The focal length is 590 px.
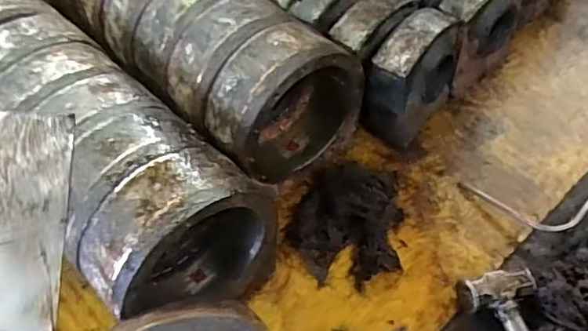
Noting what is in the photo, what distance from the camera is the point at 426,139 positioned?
979mm

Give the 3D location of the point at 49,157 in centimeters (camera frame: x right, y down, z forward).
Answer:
(-12.0, -0.4, 29.1)

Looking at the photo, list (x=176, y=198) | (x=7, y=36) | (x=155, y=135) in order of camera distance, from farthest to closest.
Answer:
1. (x=7, y=36)
2. (x=155, y=135)
3. (x=176, y=198)

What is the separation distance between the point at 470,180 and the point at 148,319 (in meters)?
0.545

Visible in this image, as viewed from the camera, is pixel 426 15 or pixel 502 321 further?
pixel 426 15

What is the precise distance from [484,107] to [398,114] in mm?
206

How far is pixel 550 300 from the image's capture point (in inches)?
30.12

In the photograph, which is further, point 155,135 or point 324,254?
point 324,254

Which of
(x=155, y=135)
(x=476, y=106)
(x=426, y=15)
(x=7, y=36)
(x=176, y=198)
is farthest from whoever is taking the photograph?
(x=476, y=106)

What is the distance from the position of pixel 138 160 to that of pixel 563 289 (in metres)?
0.561

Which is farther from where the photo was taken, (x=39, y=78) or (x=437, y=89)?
(x=437, y=89)

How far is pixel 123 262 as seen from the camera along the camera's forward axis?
631mm

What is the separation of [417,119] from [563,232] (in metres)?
0.272

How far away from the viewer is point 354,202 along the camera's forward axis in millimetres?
865

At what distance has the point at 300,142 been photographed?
3.032 ft

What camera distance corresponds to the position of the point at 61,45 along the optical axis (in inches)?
31.99

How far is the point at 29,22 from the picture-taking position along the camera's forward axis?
83.6 cm

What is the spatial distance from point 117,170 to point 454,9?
1.828 feet

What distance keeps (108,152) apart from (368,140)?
45.0 centimetres

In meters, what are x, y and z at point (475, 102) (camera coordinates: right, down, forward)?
(0.315, -0.110, 1.026)

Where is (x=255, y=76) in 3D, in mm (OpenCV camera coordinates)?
(-50, -114, 757)

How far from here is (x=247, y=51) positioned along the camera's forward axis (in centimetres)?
77.5

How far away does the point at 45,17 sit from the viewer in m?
0.859
